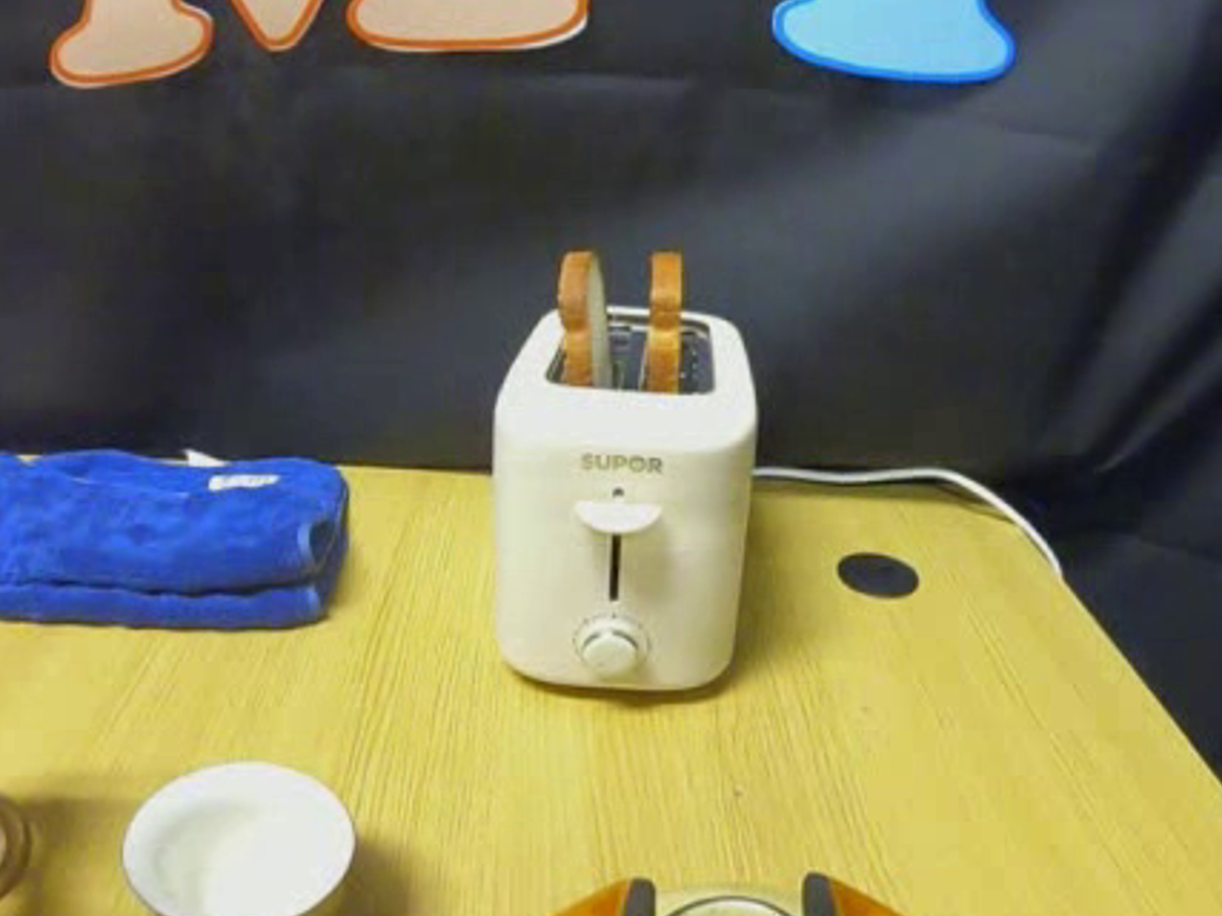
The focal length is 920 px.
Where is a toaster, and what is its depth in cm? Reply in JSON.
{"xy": [622, 468], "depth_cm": 41.5}
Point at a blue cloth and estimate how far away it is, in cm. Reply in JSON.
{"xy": [35, 539], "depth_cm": 47.3}
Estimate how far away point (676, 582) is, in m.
0.45
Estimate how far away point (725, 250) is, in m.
0.63
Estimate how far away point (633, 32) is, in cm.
54.6
